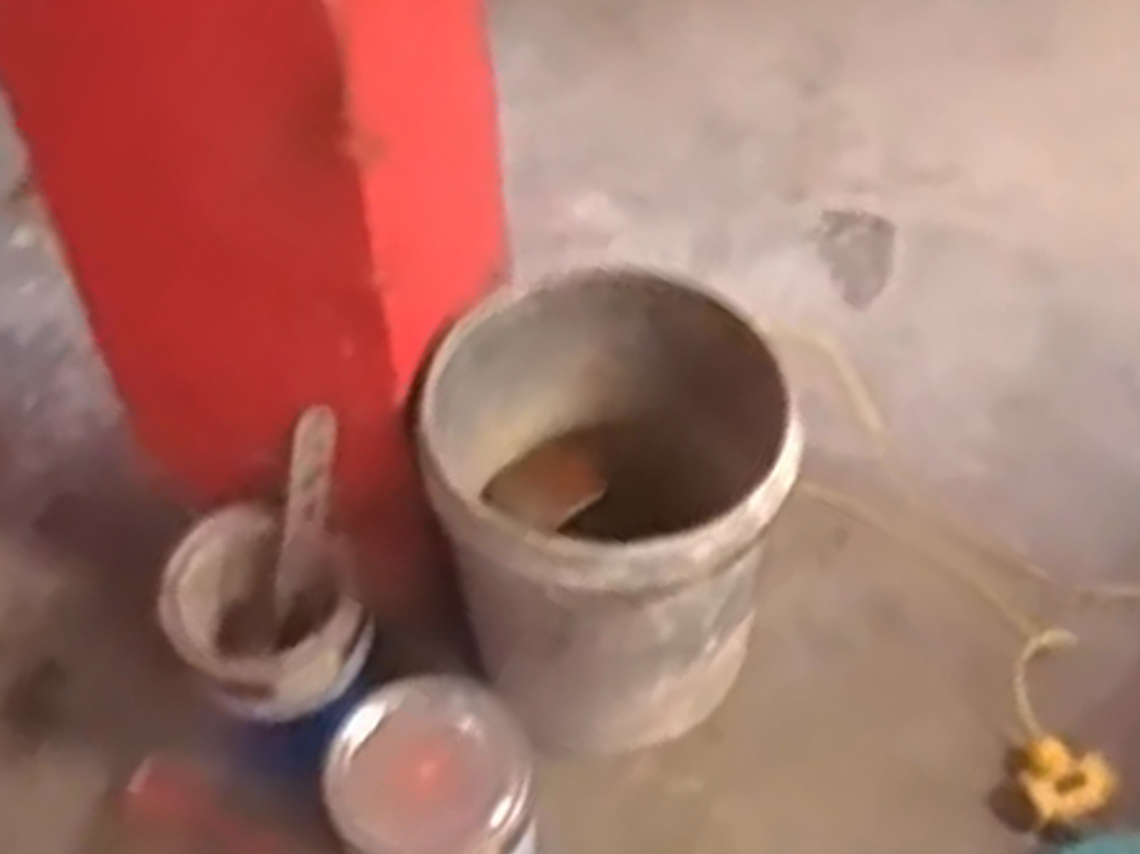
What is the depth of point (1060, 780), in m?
1.60
